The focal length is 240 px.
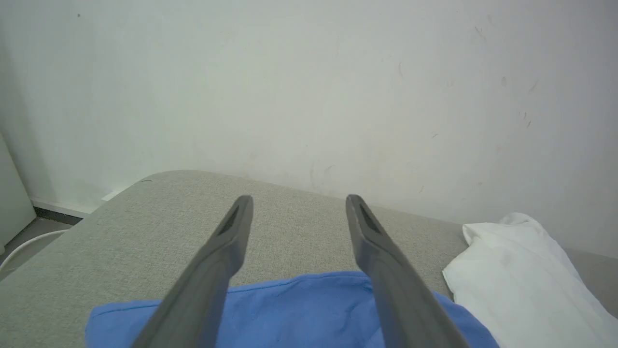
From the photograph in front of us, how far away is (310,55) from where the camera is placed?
457mm

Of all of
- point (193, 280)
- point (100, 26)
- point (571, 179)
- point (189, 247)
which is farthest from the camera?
point (571, 179)

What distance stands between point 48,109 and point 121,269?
60.4 cm

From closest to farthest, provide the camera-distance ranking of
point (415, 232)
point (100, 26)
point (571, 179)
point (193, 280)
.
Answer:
point (193, 280)
point (415, 232)
point (100, 26)
point (571, 179)

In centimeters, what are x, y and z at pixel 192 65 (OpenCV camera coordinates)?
(-23.2, -21.1, 48.1)

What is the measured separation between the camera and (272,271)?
251 mm

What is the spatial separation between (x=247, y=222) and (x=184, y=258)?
20.2cm

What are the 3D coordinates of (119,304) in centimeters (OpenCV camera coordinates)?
(-13.8, 9.9, 17.1)

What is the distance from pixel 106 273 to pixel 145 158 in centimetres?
44.6

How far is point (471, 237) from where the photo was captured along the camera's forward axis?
357mm

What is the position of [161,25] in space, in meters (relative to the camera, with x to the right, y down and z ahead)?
(-0.281, -0.279, 0.452)

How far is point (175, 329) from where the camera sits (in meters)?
0.053

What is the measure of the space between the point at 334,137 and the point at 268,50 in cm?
22.0

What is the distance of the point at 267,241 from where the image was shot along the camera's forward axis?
289mm

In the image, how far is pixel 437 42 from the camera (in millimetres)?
427

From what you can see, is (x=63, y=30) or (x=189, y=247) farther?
(x=63, y=30)

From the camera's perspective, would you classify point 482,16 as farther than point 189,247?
Yes

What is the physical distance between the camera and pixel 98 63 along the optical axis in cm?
49.2

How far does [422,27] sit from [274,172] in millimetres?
420

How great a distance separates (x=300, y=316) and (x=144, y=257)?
0.171 metres

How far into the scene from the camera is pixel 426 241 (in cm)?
35.2

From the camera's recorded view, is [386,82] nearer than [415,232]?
No

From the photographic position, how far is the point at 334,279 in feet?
0.780
